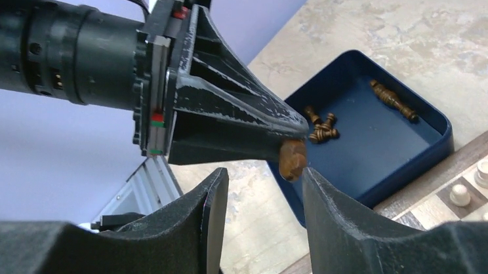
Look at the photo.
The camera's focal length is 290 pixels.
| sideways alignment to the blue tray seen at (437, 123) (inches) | right 7.2 |
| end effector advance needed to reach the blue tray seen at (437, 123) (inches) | 4.9 |
